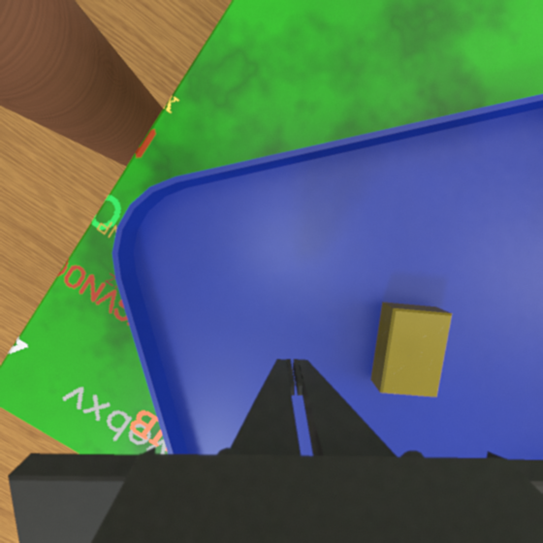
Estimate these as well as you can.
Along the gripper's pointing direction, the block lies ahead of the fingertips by 2.1cm.
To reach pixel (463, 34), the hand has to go right.
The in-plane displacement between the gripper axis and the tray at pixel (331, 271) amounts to 2.3cm to the right and 3.0cm up.
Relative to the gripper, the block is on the right.
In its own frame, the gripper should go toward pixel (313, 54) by 1.2cm to the right and 13.2cm up.
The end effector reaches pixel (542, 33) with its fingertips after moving 12.1cm to the right, 14.3cm up and 4.7cm forward.
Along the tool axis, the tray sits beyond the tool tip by 3.8cm.
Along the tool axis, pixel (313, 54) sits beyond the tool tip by 4.6cm.
